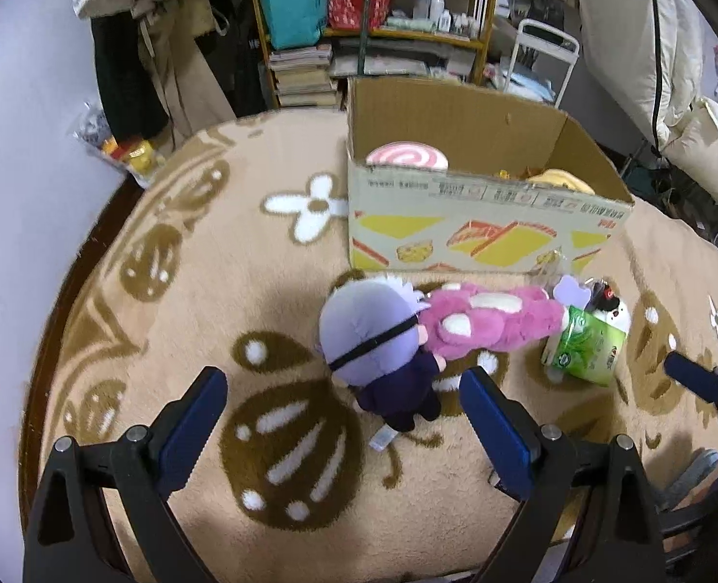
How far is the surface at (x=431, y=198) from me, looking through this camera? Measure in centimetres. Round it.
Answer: About 18 cm.
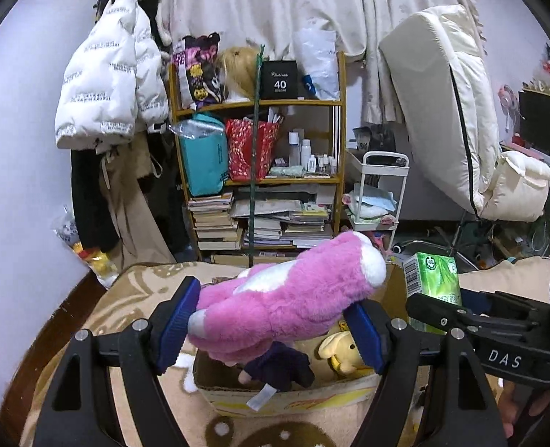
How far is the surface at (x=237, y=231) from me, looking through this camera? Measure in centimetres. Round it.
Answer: About 102 cm.
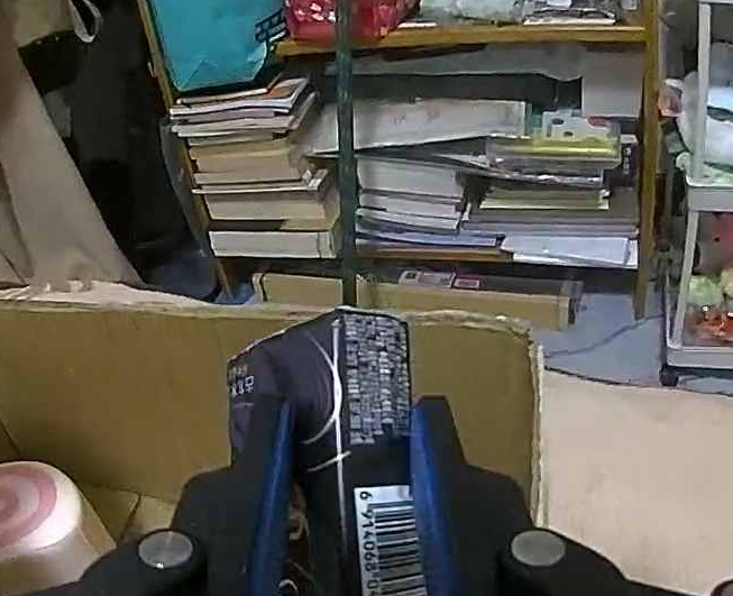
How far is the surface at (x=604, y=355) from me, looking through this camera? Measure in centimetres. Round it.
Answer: About 93 cm.
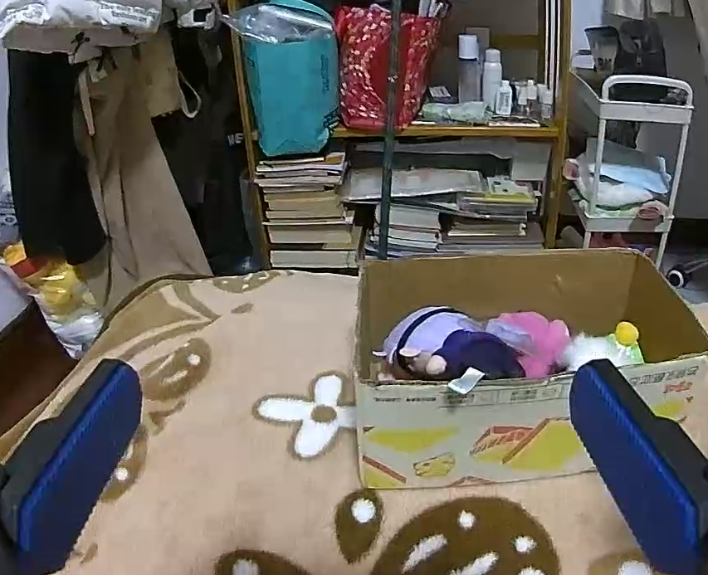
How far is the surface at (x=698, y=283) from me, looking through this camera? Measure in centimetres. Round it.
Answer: About 115 cm.
